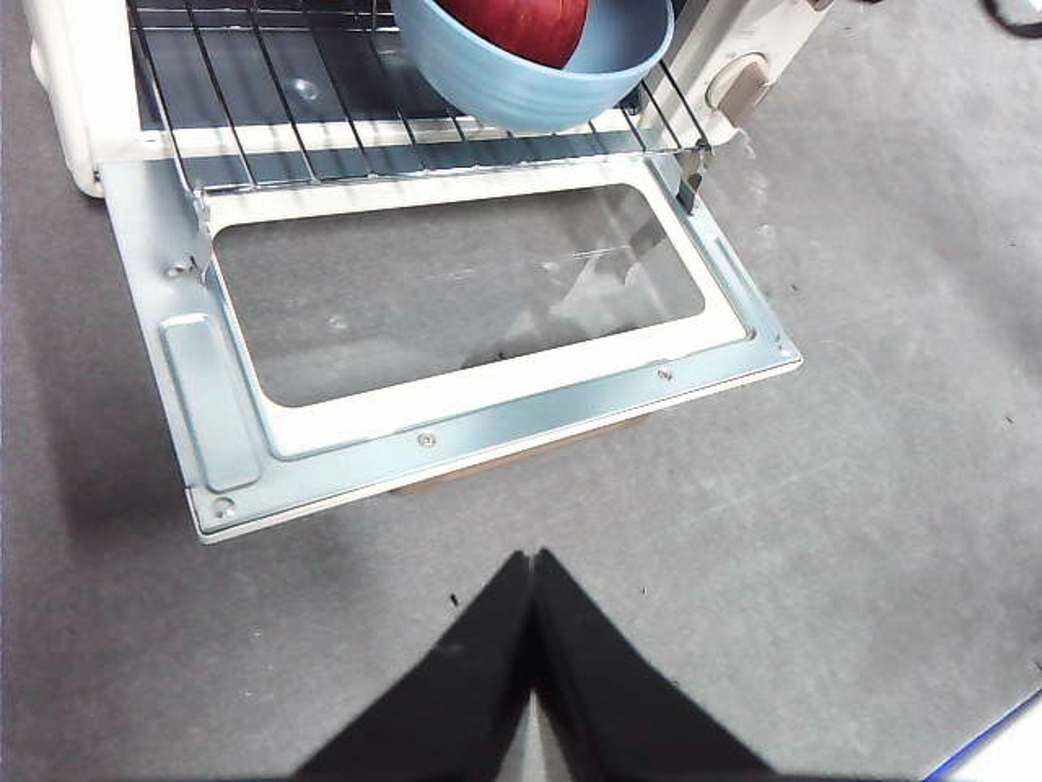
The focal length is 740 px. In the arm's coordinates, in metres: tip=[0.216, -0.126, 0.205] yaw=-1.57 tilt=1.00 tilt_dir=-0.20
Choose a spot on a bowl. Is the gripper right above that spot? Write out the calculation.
Bowl: at (538, 83)
Going straight down, the gripper lands at: (380, 760)
Error right in the picture ≈ 0.016 m
Error up in the picture ≈ 0.220 m
Picture right, in the arm's axes = (cos(yaw), sin(yaw)) = (cos(-1.57), sin(-1.57)) = (0.001, -1.000)
Picture up, in the arm's axes = (-sin(yaw), cos(yaw)) = (1.000, 0.001)
Move = error right * picture right + error up * picture up = 0.016 * (0.001, -1.000) + 0.220 * (1.000, 0.001) = (0.220, -0.016) m
Goal = tip + move = (0.216, -0.126) + (0.220, -0.016) = (0.436, -0.142) m
Distance to move = sqrt(0.220^2 + (-0.016)^2) = 0.221 m
Lined up (within 0.02 m)? 0.221 >= 0.02, so no
